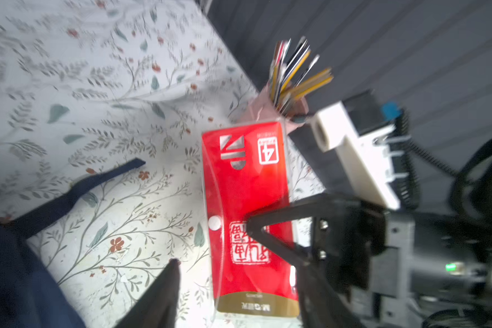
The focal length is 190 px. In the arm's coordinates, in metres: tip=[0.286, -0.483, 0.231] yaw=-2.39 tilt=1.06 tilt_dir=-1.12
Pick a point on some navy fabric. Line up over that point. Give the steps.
Navy fabric: at (17, 297)
Spot straight below the gripper: (162, 273)
Offset right in the image ≈ -0.113 m
Offset up in the image ≈ -0.014 m
Image right, in the arm's axes = (cos(yaw), sin(yaw)) = (cos(-2.39), sin(-2.39)) = (-0.731, -0.683)
Image up, in the arm's axes = (-sin(yaw), cos(yaw)) = (0.683, -0.731)
Move = offset right × image right + offset up × image up = -0.113 × (-0.731, -0.683) + (-0.014) × (0.683, -0.731) = (0.073, 0.087) m
New position = tip + move = (0.286, -0.483) + (0.073, 0.087) = (0.359, -0.396) m
Distance to move = √(0.073² + 0.087²) = 0.114 m
Already lined up (within 0.02 m)? 0.114 ≥ 0.02, so no
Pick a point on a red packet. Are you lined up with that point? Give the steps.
Red packet: at (245, 167)
Spot straight below the gripper: (162, 273)
Offset right in the image ≈ 0.032 m
Offset up in the image ≈ 0.080 m
Image right, in the arm's axes = (cos(yaw), sin(yaw)) = (cos(-2.39), sin(-2.39)) = (-0.731, -0.683)
Image up, in the arm's axes = (-sin(yaw), cos(yaw)) = (0.683, -0.731)
Move = offset right × image right + offset up × image up = 0.032 × (-0.731, -0.683) + 0.080 × (0.683, -0.731) = (0.031, -0.080) m
New position = tip + move = (0.286, -0.483) + (0.031, -0.080) = (0.317, -0.563) m
Distance to move = √(0.031² + (-0.080)²) = 0.086 m
Lined up (within 0.02 m)? 0.086 ≥ 0.02, so no
